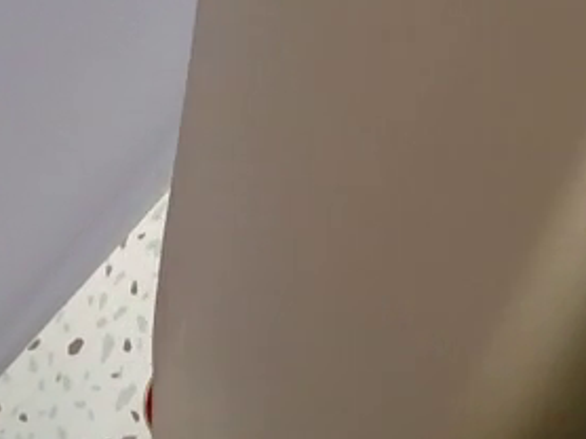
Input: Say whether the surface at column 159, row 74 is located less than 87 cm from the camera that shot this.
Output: Yes
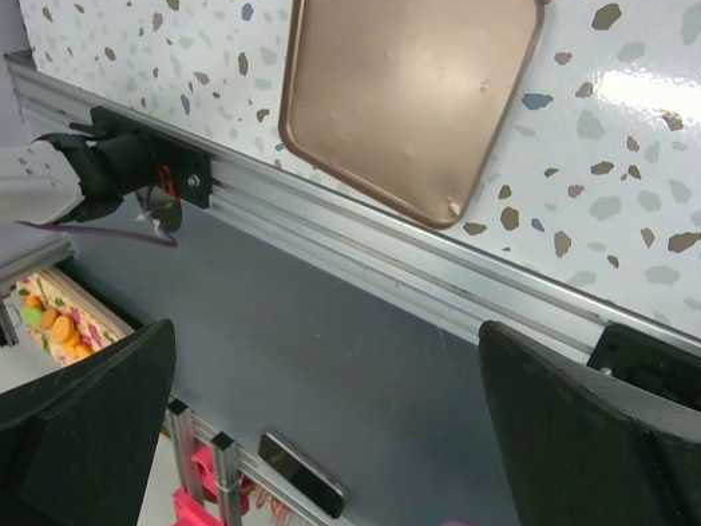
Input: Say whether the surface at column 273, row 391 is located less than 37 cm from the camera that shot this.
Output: No
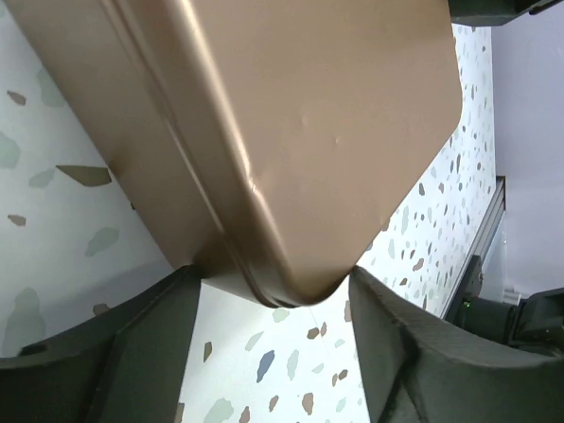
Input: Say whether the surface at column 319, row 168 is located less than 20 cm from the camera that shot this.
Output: Yes
